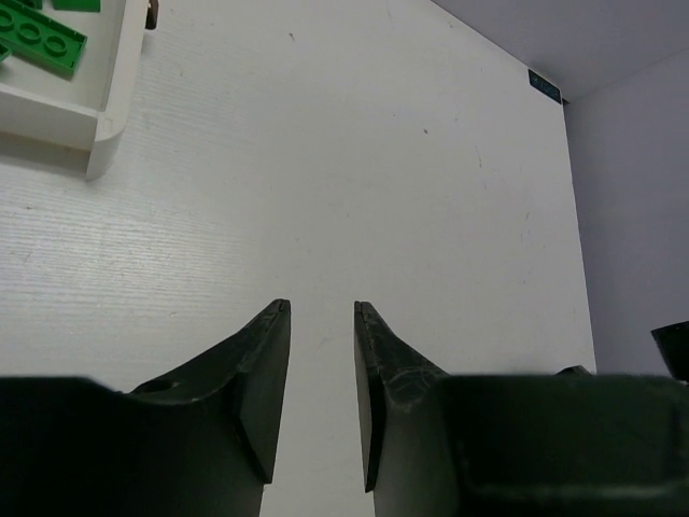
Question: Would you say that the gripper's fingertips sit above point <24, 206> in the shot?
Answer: No.

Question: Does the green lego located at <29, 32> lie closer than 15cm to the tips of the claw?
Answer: No.

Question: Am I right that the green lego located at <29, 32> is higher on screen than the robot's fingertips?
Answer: Yes.

